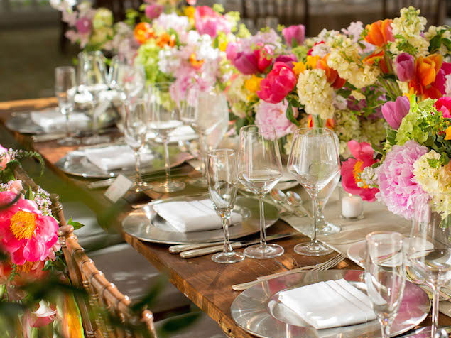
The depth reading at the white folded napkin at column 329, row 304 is one hundred ninety-nine centimetres.
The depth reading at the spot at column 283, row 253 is two hundred twenty-eight centimetres.
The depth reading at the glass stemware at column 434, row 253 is one hundred eighty-three centimetres.
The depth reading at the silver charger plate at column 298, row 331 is one hundred ninety-three centimetres.
